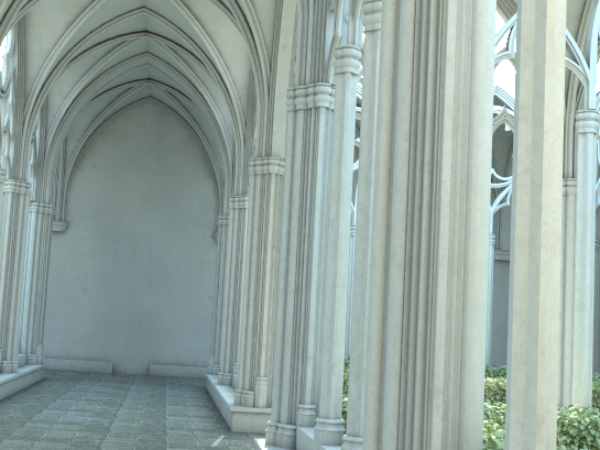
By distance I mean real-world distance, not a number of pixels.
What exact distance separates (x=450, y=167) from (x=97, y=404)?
42.4ft

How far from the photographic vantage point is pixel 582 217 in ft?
34.8

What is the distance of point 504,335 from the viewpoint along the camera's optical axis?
28.2 m

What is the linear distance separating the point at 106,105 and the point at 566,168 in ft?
47.4

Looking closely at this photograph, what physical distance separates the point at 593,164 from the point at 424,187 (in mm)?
5873

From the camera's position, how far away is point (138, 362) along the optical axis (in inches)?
1052

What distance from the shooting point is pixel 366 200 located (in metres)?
7.28

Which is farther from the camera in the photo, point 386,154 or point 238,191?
point 238,191

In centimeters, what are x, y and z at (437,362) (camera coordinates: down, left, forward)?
(73, -73, 525)

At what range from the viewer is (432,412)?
523 cm

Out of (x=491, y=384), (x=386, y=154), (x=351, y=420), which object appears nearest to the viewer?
(x=386, y=154)

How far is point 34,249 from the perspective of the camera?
22.0 m

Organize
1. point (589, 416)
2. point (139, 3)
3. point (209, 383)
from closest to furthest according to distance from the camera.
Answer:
point (589, 416) → point (139, 3) → point (209, 383)

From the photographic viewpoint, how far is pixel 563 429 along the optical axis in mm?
9220

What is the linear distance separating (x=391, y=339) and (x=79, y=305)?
22.3 metres

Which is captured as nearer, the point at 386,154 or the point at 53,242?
the point at 386,154

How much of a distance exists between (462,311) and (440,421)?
0.65 m

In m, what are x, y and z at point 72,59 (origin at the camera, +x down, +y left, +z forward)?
(-3.41, 4.71, 19.89)

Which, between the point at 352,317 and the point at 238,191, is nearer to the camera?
the point at 352,317

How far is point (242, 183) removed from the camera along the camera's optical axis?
1937cm

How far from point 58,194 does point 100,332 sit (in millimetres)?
4004

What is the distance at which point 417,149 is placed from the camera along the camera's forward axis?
5.49 meters

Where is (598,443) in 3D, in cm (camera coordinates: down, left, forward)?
(204, -277, 930)
